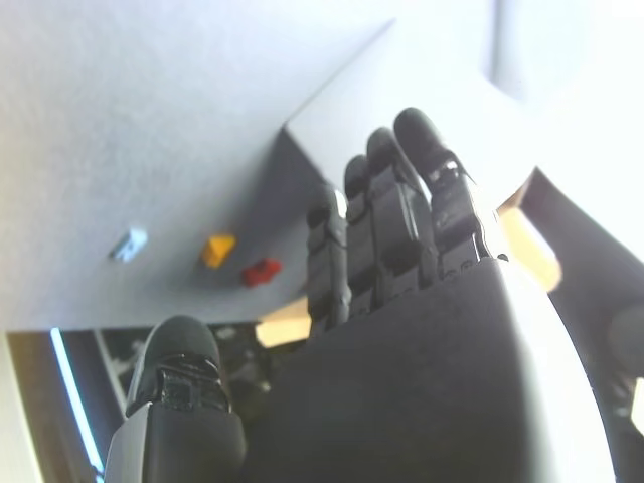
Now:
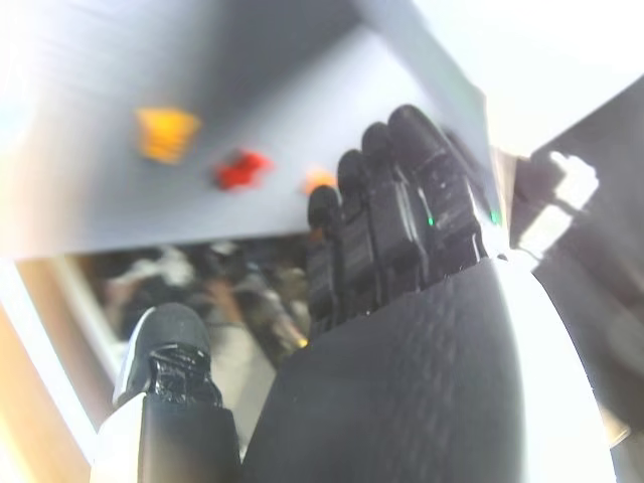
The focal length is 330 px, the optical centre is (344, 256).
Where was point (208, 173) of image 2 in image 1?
[240, 275]
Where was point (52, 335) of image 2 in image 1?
[90, 400]
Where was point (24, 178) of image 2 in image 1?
[132, 277]
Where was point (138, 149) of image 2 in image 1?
[202, 260]
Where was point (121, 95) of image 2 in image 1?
[203, 231]
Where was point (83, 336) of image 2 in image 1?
[112, 404]
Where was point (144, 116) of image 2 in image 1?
[212, 242]
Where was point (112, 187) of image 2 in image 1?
[178, 283]
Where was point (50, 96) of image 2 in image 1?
[167, 233]
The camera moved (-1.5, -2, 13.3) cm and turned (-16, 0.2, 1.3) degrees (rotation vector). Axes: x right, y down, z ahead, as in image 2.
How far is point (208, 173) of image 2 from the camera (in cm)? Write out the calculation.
In image 1: (240, 275)
Lens distortion: small
Without the rotation = (240, 275) rotated by (16, -0.2, -1.3) degrees = (236, 184)
Shift in x = 236 - 208 = 28 px
Pixels from centre = 236 - 344 = -108 px
Depth = (focal length * move right - pixels from centre * move ahead) / shift = (330 * (-1.5) - (-108) * 13.3) / 28 = (-495 - (-1436.4)) / 28 = 941.4 / 28 = 33.6 cm
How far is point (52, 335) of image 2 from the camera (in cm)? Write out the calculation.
In image 1: (90, 400)
Lens distortion: small
Without the rotation = (90, 400) rotated by (16, -0.2, -1.3) degrees = (110, 305)
Shift in x = 110 - 52 = 58 px
Pixels from centre = 110 - 344 = -234 px
Depth = (focal length * move right - pixels from centre * move ahead) / shift = (330 * (-1.5) - (-234) * 13.3) / 58 = (-495 - (-3112.2)) / 58 = 2617.2 / 58 = 45.1 cm
